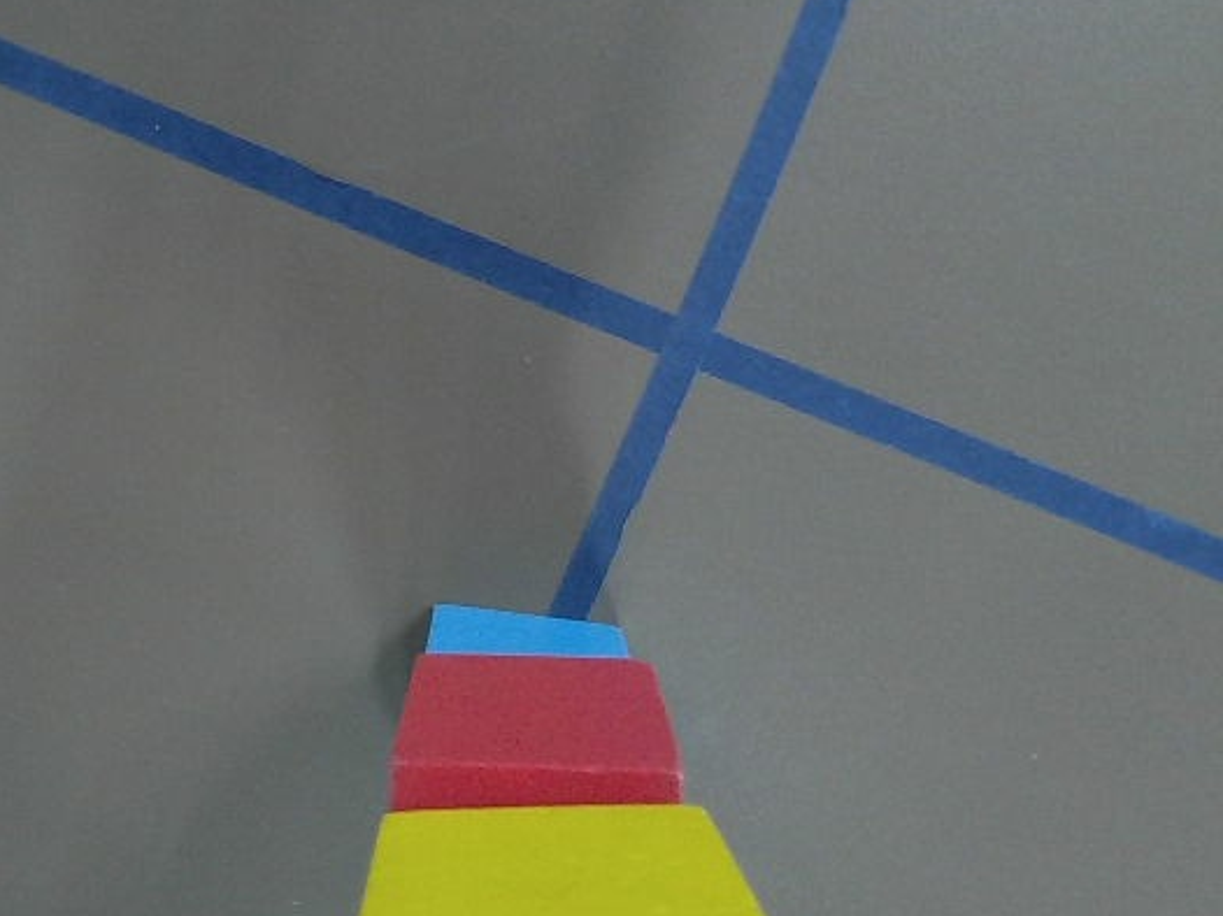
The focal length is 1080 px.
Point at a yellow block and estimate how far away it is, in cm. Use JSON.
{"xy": [538, 907], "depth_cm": 14.7}
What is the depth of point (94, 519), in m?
0.27
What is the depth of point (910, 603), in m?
0.27
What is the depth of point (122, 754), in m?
0.28
